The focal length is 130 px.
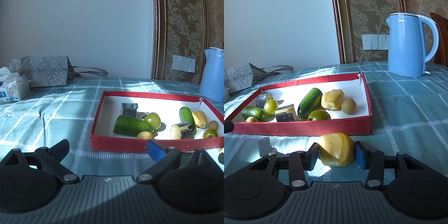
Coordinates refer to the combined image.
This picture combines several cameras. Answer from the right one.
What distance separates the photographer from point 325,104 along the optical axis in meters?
0.24

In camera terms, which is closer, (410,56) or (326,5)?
(410,56)

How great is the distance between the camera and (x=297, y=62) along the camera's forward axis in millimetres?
723

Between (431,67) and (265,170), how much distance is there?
0.72 meters

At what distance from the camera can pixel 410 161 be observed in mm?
73

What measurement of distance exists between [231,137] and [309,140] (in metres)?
0.20

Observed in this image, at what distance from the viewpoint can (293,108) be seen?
0.22 m

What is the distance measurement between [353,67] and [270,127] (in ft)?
1.43

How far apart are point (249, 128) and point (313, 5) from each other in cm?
72.0

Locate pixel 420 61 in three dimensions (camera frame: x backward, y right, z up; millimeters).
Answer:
(-358, 298, 178)

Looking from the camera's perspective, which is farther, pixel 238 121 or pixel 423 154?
pixel 238 121

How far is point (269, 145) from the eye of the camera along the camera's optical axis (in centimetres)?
19.2

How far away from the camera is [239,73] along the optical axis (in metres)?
0.48

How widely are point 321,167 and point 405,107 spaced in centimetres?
19.4

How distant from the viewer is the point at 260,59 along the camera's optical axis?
28.12 inches

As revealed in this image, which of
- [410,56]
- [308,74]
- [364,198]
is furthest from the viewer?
[308,74]

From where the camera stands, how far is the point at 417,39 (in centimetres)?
32.1

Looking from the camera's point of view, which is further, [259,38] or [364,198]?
[259,38]

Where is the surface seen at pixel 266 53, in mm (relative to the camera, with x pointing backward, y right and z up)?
(-697, -456, 384)

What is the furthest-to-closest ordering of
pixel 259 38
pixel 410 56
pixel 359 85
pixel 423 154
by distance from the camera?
pixel 259 38 → pixel 410 56 → pixel 359 85 → pixel 423 154

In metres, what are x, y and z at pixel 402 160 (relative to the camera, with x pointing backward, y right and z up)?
(-0.073, 0.044, -0.032)

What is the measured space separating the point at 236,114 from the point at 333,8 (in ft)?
2.10

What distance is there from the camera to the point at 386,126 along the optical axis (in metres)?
0.20
